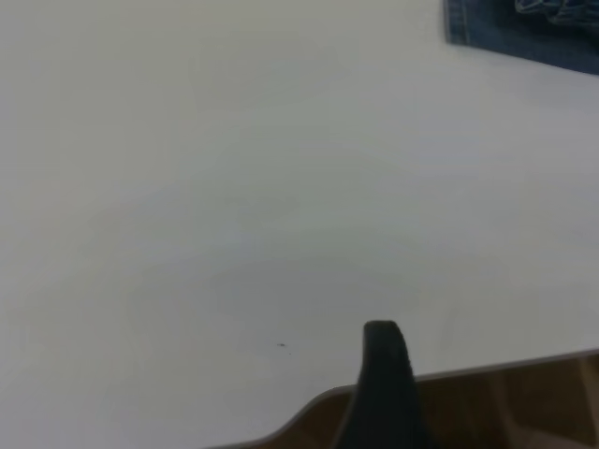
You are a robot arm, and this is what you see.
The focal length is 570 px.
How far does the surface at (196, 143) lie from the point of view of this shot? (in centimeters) 46.6
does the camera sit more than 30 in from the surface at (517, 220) nope
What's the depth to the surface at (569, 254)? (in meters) 0.408
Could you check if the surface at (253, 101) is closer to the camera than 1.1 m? yep
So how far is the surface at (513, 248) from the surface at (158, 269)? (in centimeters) 25.4
